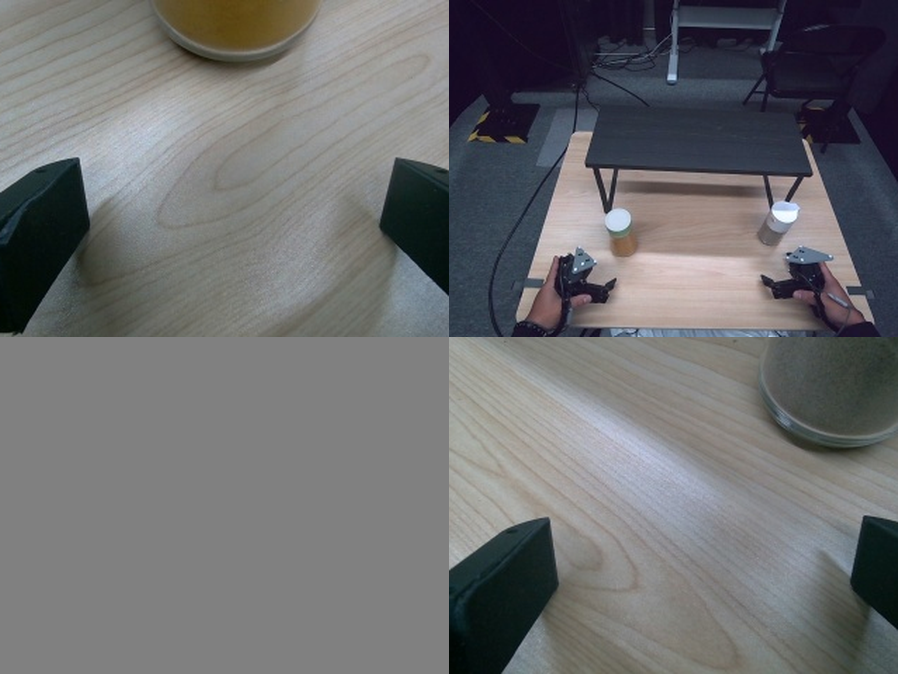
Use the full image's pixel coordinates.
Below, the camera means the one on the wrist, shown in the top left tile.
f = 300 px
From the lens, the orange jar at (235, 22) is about 15 cm away.
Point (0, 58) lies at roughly 15 cm from the camera.
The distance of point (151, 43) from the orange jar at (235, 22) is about 5 cm.
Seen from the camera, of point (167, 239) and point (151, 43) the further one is point (151, 43).
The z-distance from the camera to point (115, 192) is 13 cm.
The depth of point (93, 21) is 17 cm.
